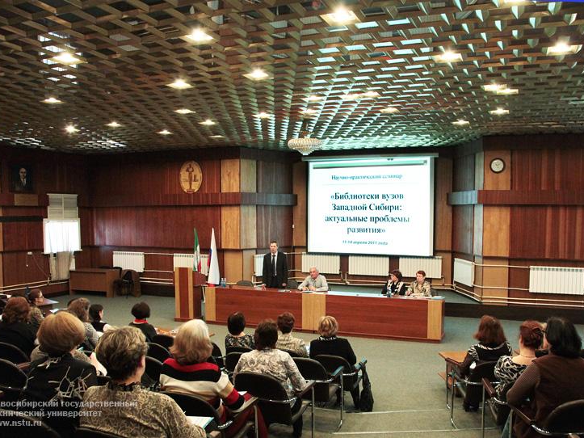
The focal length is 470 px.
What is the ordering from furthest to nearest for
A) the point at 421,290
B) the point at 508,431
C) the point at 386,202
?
1. the point at 386,202
2. the point at 421,290
3. the point at 508,431

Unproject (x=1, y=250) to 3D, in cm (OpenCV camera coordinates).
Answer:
(-670, 72, 1074)

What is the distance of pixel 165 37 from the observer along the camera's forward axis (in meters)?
4.08

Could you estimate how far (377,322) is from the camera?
786cm

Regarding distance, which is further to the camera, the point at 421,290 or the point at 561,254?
the point at 561,254

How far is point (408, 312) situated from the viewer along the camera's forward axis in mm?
7672

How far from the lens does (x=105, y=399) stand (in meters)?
2.10

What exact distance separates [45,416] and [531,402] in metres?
2.91

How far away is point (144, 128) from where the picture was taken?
8816 millimetres

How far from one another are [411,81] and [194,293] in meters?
5.88

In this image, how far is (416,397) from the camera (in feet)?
17.3

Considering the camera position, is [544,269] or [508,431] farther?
[544,269]

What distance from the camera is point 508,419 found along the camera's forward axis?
339 cm

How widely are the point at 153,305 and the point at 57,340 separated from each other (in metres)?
8.72

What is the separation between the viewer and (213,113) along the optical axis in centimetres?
745

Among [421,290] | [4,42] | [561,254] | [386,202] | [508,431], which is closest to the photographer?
[508,431]

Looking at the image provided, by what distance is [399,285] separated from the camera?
8110mm

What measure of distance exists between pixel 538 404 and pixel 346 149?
9642mm

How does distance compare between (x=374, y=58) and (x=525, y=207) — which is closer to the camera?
(x=374, y=58)

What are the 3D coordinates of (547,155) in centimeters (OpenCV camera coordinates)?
(507, -126, 930)

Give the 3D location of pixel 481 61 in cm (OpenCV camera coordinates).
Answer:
(196, -163, 484)

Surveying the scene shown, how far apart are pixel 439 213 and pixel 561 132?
3393 millimetres

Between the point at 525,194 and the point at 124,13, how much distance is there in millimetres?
8335
